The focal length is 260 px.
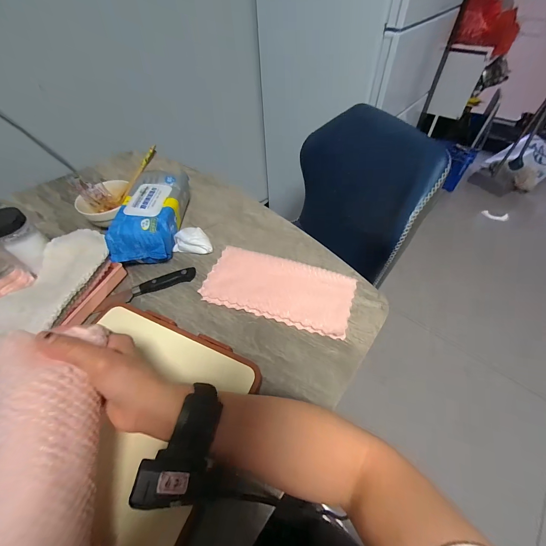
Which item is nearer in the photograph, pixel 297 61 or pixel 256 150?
pixel 297 61

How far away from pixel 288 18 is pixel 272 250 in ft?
2.994

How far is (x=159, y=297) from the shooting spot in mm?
434

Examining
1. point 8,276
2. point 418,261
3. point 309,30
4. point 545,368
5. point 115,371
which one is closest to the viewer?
point 115,371

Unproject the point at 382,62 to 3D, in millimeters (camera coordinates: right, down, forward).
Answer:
(332, -640, 787)

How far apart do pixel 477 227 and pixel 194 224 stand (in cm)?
211.7

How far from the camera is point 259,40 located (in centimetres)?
98.6

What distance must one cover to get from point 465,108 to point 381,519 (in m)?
1.735

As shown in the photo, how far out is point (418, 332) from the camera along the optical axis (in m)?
1.148

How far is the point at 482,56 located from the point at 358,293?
144.5 centimetres

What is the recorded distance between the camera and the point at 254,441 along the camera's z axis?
0.261 metres

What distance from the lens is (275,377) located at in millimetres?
341

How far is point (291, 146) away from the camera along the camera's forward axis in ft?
3.750

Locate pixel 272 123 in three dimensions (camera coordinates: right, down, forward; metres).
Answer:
(-0.002, -0.648, 1.125)

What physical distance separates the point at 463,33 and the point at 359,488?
1642 mm

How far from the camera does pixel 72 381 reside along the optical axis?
212 millimetres

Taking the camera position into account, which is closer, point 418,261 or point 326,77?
point 326,77

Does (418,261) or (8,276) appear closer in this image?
(8,276)

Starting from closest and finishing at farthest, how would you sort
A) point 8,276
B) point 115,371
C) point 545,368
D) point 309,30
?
1. point 115,371
2. point 8,276
3. point 309,30
4. point 545,368

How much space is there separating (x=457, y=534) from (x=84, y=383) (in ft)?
0.975

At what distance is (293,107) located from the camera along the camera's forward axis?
1048 mm

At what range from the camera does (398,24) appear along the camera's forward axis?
707 millimetres

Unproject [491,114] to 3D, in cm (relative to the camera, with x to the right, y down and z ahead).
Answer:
(125.7, -91.1, 149.6)
